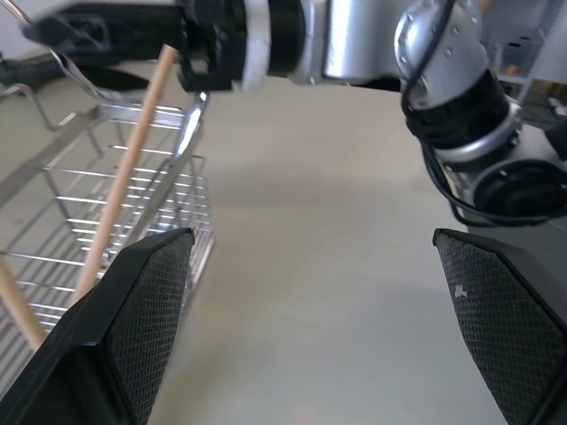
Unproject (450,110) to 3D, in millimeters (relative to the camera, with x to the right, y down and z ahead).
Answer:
(110, -67, 234)

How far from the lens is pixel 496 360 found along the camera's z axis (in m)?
0.074

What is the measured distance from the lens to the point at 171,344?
84 mm

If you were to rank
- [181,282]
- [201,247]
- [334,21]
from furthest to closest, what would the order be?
1. [201,247]
2. [334,21]
3. [181,282]

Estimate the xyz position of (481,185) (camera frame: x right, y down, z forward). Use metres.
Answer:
(0.146, -0.020, 0.264)

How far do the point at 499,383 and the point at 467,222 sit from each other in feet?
0.841

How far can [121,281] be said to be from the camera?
0.218 ft

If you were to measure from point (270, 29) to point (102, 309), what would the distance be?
0.169 meters

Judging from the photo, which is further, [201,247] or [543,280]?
[201,247]

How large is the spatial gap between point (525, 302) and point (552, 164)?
0.783 feet

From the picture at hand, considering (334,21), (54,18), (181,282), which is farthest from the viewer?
(334,21)

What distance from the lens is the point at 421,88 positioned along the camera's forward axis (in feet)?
0.745

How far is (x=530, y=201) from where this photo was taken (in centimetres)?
25.5

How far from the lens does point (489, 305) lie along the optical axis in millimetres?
76

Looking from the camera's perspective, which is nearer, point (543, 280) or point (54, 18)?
point (543, 280)

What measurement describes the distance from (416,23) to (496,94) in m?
0.077

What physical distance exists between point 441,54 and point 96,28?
18.7 centimetres

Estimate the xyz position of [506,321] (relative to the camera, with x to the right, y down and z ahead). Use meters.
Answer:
(0.044, 0.022, 0.071)

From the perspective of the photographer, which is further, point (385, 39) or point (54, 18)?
point (385, 39)

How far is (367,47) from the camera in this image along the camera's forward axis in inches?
8.13

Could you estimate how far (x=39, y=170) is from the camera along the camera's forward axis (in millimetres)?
210

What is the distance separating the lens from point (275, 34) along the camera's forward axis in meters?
0.189

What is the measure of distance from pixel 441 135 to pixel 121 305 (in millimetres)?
242
